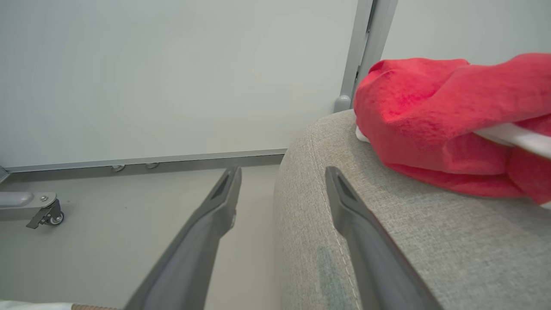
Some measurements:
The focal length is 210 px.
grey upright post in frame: true
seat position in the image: 408,240
